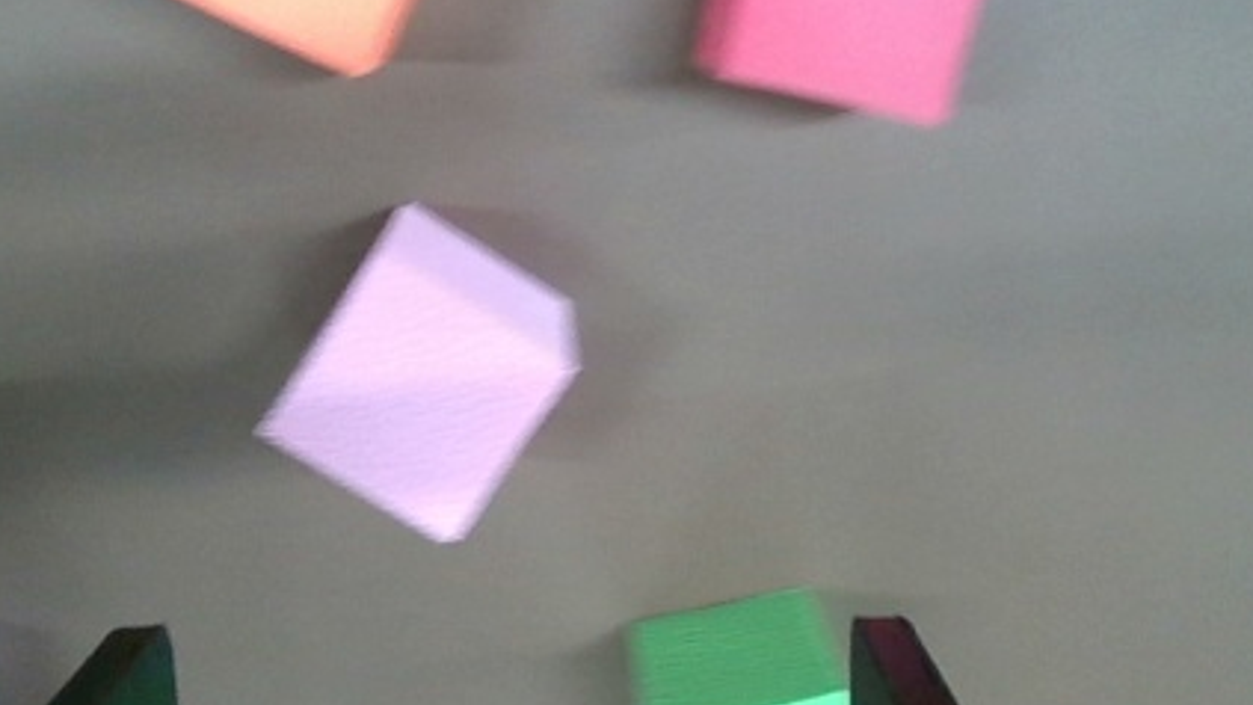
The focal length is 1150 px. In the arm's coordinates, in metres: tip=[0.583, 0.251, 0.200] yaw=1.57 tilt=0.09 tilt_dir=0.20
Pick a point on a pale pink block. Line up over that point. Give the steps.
Pale pink block: pixel (442, 359)
Going straight down, the gripper lands at: (535, 333)
Error right in the picture: about -0.024 m
Error up in the picture: about -0.004 m
Picture right, in the arm's axes = (cos(yaw), sin(yaw)) = (cos(1.57), sin(1.57)) = (0.001, 1.000)
Picture up, in the arm's axes = (-sin(yaw), cos(yaw)) = (-1.000, 0.001)
Move = error right * picture right + error up * picture up = -0.024 * (0.001, 1.000) + (-0.004) * (-1.000, 0.001) = (0.004, -0.024) m
Target = tip + move = (0.583, 0.251) + (0.004, -0.024) = (0.587, 0.227) m
Distance to move = sqrt(0.004^2 + (-0.024)^2) = 0.024 m
Lined up already (within 0.02 m)? 0.024 >= 0.02, so no
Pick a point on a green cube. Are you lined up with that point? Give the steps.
Green cube: pixel (739, 679)
Going straight down, the gripper lands at: (535, 333)
Error right in the picture: about 0.059 m
Error up in the picture: about -0.116 m
Picture right, in the arm's axes = (cos(yaw), sin(yaw)) = (cos(1.57), sin(1.57)) = (0.001, 1.000)
Picture up, in the arm's axes = (-sin(yaw), cos(yaw)) = (-1.000, 0.001)
Move = error right * picture right + error up * picture up = 0.059 * (0.001, 1.000) + (-0.116) * (-1.000, 0.001) = (0.116, 0.059) m
Target = tip + move = (0.583, 0.251) + (0.116, 0.059) = (0.699, 0.310) m
Distance to move = sqrt(0.116^2 + 0.059^2) = 0.130 m
Lined up (within 0.02 m)? 0.130 >= 0.02, so no
